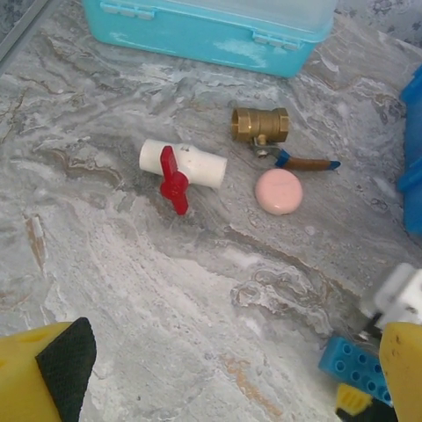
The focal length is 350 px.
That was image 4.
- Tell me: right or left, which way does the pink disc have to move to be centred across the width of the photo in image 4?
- Left
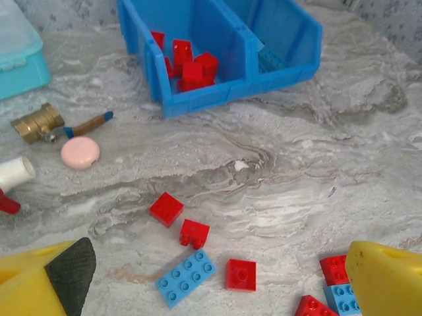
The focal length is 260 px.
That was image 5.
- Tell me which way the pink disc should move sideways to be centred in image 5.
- Right
